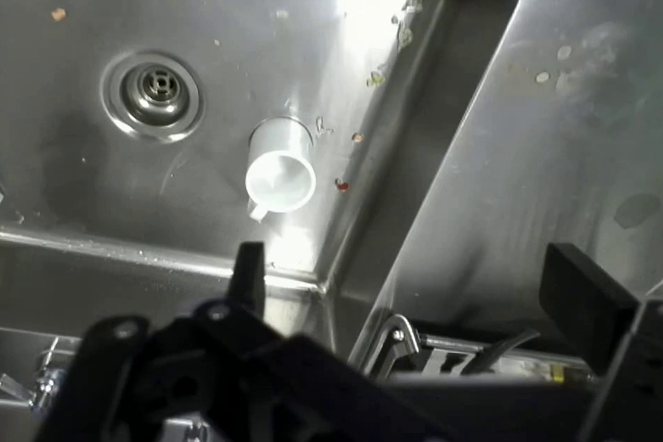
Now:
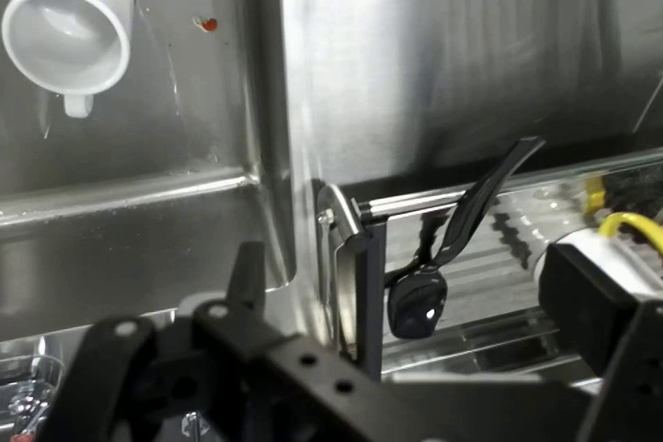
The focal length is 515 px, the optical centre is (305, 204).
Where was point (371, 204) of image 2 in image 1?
[427, 336]
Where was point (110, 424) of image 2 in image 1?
on the gripper
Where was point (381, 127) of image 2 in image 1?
[440, 291]
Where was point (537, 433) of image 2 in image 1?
on the gripper
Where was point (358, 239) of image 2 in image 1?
[412, 356]
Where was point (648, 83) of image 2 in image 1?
hidden
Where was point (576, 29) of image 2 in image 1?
hidden
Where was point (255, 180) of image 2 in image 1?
[323, 290]
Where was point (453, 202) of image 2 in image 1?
[472, 352]
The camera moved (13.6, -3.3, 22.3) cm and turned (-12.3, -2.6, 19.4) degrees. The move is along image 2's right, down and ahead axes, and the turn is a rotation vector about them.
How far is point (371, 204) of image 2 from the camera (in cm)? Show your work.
In image 1: (427, 336)
Lens distortion: small
Corrected for the turn = (427, 336) rotated by (12.3, 2.6, -19.4) degrees = (467, 175)
Shift in x = 467 - 371 = 96 px
Pixels from centre = 467 - 305 = 162 px
Depth = (focal length * move right - pixels from centre * move ahead) / shift = (515 * 13.6 - 162 * 22.3) / 96 = (7004 - 3612.6) / 96 = 3391.4 / 96 = 35.3 cm
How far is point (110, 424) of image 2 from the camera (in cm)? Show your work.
In image 1: it moves with the camera, so can't triangulate
Depth by eye ~ 8.2 cm
